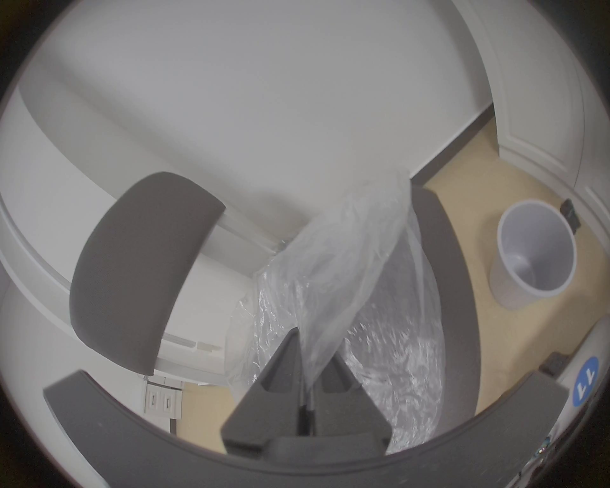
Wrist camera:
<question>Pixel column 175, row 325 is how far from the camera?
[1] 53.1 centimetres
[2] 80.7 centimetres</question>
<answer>[1]</answer>
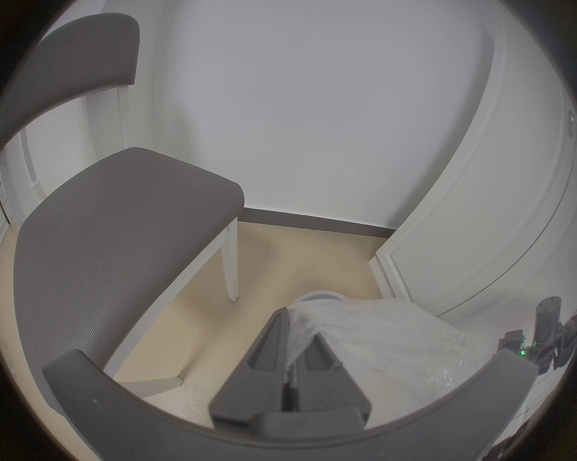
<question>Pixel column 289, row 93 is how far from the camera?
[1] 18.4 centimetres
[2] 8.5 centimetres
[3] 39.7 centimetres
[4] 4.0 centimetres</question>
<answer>[3]</answer>
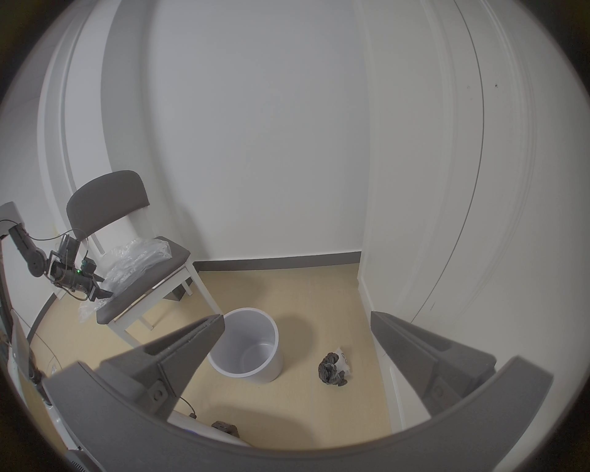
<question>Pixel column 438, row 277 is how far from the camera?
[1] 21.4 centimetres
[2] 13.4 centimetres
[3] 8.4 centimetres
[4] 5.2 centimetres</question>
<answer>[1]</answer>
